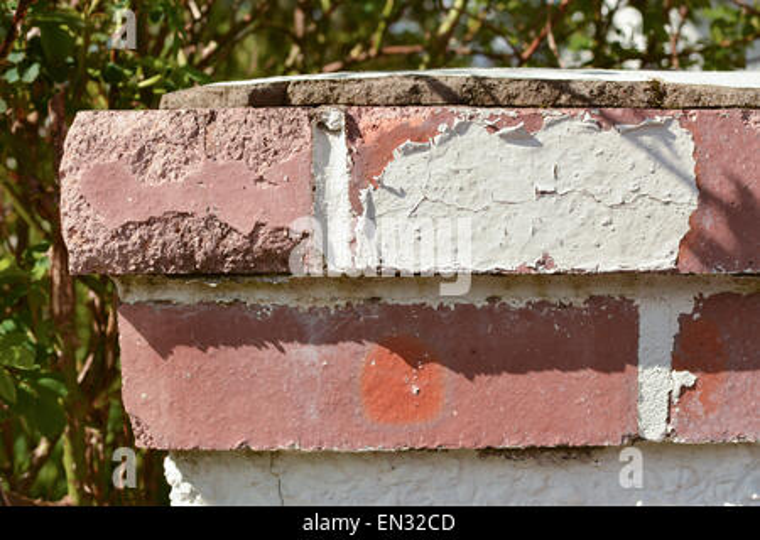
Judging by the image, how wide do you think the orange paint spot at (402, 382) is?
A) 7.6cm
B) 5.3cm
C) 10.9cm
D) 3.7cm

D)

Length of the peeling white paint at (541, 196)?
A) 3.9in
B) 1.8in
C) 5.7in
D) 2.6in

C)

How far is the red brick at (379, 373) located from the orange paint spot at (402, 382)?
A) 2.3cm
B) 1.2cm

B)

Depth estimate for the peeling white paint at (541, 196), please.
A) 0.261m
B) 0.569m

B)

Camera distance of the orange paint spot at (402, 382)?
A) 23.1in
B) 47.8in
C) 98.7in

A)

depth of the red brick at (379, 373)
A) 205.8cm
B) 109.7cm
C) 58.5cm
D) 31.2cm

C)

